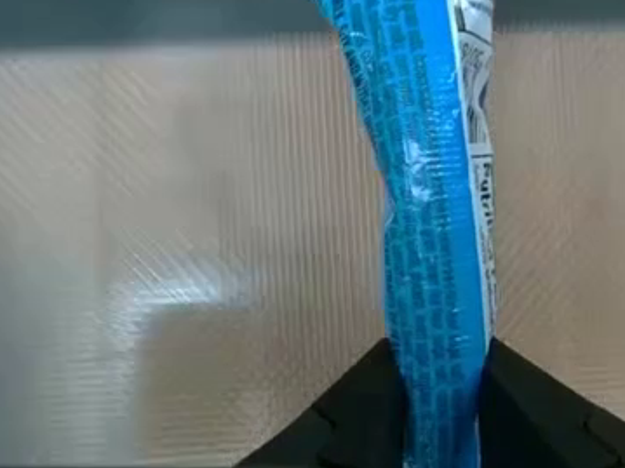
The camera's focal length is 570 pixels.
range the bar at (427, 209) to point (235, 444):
8.5 cm
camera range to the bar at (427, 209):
8.7 cm
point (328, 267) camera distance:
13.9 cm
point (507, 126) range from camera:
13.6 cm
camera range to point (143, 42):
14.4 cm
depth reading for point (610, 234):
13.3 cm
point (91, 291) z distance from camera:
14.4 cm
